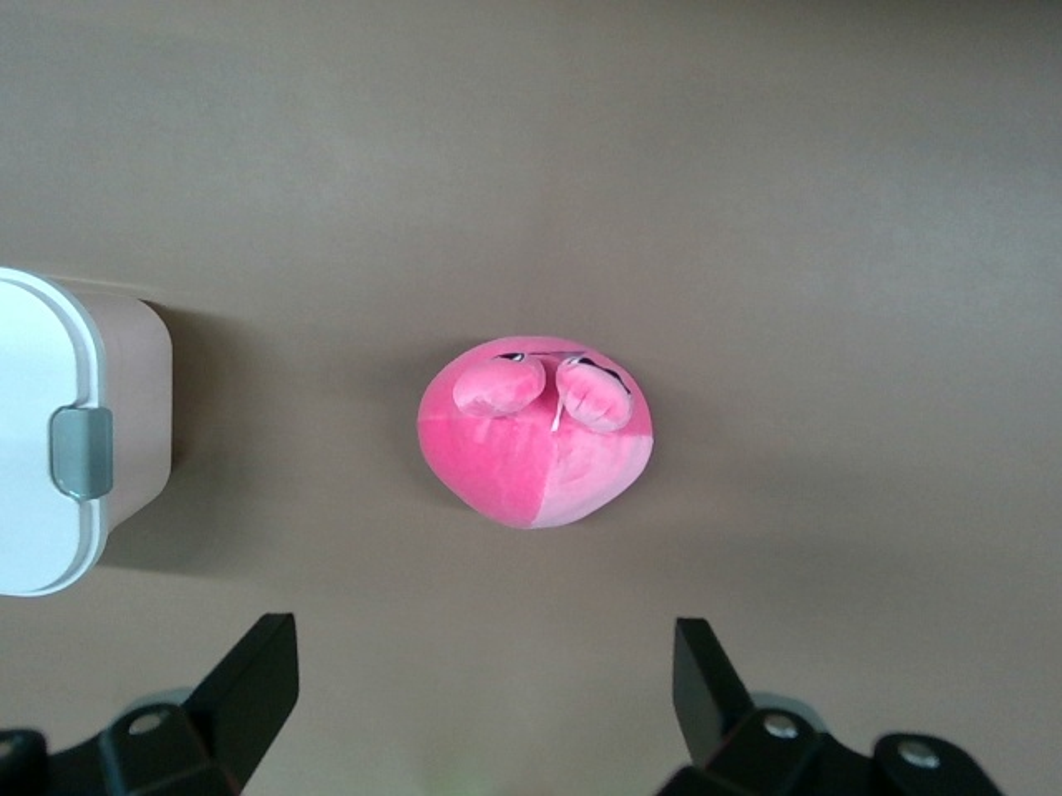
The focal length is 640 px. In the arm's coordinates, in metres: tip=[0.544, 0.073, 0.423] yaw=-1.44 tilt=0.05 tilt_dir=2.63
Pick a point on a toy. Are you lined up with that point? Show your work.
Toy: pixel (535, 431)
Where the gripper would land: (527, 424)
Offset right in the picture ≈ 0.005 m
Offset up in the picture ≈ -0.006 m
Picture right, in the arm's axes = (cos(yaw), sin(yaw)) = (cos(-1.44), sin(-1.44)) = (0.130, -0.991)
Picture up, in the arm's axes = (-sin(yaw), cos(yaw)) = (0.991, 0.130)
Move = offset right × picture right + offset up × picture up = 0.005 × (0.130, -0.991) + (-0.006) × (0.991, 0.130) = (-0.005, -0.006) m
Target = tip + move = (0.544, 0.073) + (-0.005, -0.006) = (0.539, 0.067) m
Length of the move = √((-0.005)² + (-0.006)²) = 0.008 m
Lined up (within 0.02 m)? 0.008 < 0.02, so yes
